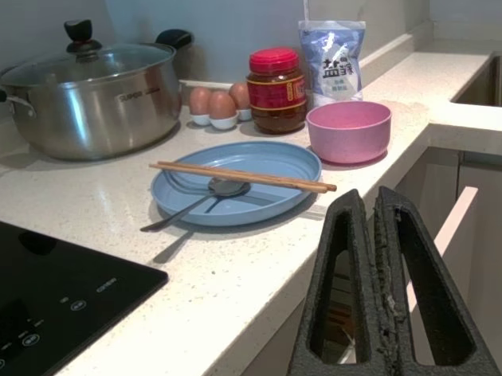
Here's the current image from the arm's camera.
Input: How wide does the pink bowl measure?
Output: 10.7 centimetres
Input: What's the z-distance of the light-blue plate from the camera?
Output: 70.0 centimetres
